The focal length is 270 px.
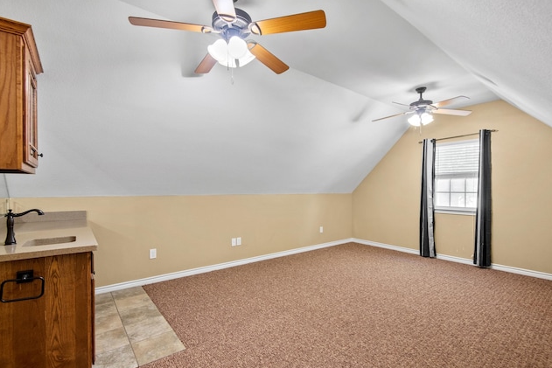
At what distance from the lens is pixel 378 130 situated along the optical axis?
4645mm

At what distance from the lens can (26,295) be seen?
146 cm

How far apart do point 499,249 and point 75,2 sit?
18.4 ft

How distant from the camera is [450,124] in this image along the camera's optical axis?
456 cm

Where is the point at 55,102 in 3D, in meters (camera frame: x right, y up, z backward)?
(-1.83, 0.68, -2.25)

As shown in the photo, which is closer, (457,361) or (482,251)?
(457,361)

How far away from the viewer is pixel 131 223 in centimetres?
340

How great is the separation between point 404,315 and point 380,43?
2557mm

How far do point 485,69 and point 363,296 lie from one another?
2470mm

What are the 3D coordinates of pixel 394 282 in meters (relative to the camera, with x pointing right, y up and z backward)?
(1.56, -1.29, -3.55)

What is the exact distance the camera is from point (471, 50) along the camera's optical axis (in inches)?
69.8

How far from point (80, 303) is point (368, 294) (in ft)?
9.18

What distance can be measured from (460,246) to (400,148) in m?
1.99

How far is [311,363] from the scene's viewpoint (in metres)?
1.94

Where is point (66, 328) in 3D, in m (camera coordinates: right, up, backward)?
(-1.21, -0.83, -1.55)

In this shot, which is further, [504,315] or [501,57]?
[504,315]

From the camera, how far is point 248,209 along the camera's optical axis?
14.6 ft

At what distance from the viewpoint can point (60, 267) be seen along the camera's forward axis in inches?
60.8

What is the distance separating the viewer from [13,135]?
145 cm

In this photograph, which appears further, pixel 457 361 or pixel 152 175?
pixel 152 175

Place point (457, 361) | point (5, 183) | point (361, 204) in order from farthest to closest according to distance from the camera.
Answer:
point (361, 204)
point (5, 183)
point (457, 361)

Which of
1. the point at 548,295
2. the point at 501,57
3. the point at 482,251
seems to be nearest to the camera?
the point at 501,57

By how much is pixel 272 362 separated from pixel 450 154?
14.5ft
